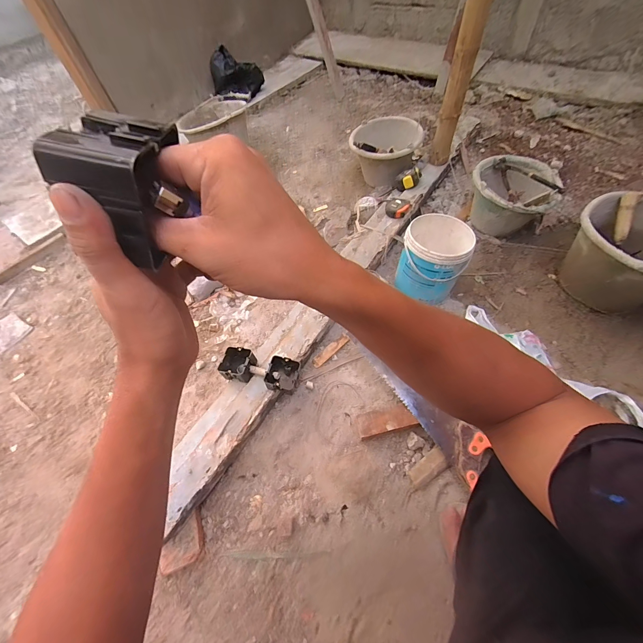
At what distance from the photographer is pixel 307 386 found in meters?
0.760

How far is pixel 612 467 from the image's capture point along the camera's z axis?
0.196m

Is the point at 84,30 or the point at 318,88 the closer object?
the point at 84,30

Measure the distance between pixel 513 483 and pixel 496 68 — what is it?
2.471m

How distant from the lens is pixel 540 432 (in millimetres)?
253

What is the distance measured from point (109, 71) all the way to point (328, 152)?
1.018 m

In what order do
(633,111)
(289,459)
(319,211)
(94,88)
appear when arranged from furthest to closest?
(633,111) > (94,88) > (319,211) > (289,459)

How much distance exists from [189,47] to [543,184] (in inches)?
70.47

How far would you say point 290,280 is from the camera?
0.598 ft

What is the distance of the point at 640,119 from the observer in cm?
163.6

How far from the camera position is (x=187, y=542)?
2.007 ft

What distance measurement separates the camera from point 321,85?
183.9 cm

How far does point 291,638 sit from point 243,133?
155.9cm

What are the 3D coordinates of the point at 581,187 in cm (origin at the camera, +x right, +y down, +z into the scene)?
(102.4, -52.8, 122.1)

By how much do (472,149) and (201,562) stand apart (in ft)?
5.382

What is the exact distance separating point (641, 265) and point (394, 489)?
71.0 cm

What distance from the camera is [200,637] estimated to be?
1.829 ft

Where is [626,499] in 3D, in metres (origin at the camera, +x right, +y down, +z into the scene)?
(0.181, 0.106, 0.184)

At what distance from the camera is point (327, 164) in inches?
52.37

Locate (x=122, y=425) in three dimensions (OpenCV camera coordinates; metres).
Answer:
(-0.139, 0.073, 0.217)

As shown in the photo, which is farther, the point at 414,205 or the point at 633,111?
the point at 633,111

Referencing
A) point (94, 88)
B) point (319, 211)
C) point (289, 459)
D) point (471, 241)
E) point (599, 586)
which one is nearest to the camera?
point (599, 586)
